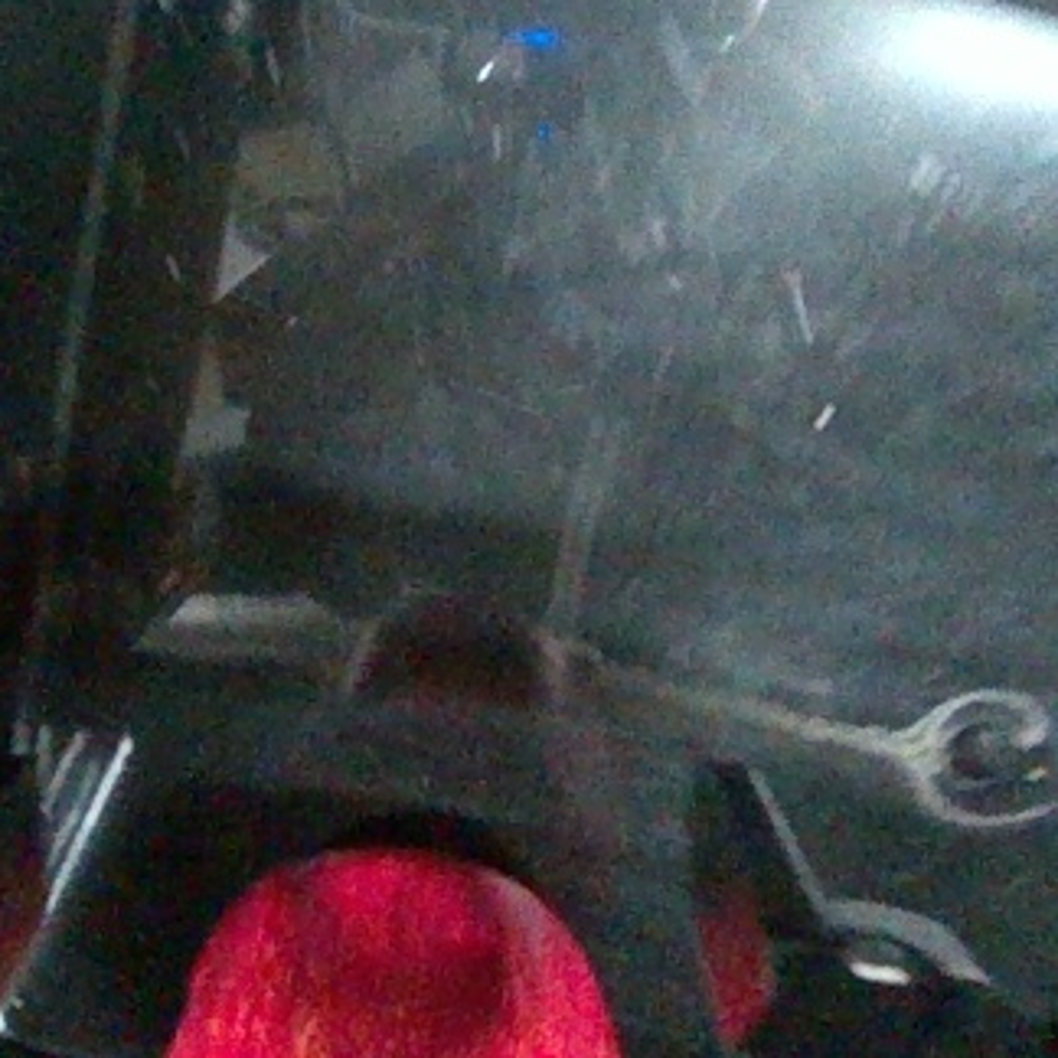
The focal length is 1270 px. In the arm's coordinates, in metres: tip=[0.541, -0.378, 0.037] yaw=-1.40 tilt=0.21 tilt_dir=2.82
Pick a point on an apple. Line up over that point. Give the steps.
Apple: at (403, 1010)
Where the gripper would land: (404, 690)
Offset right in the image ≈ 0.005 m
Offset up in the image ≈ -0.025 m
Image right, in the arm's axes = (cos(yaw), sin(yaw)) = (cos(-1.40), sin(-1.40)) = (0.170, -0.985)
Image up, in the arm's axes = (-sin(yaw), cos(yaw)) = (0.985, 0.170)
Move = offset right × image right + offset up × image up = 0.005 × (0.170, -0.985) + (-0.025) × (0.985, 0.170) = (-0.024, -0.009) m
Target = tip + move = (0.541, -0.378) + (-0.024, -0.009) = (0.517, -0.387) m
Distance to move = √((-0.024)² + (-0.009)²) = 0.026 m
Lined up to begin with (within 0.02 m)? 0.026 ≥ 0.02, so no
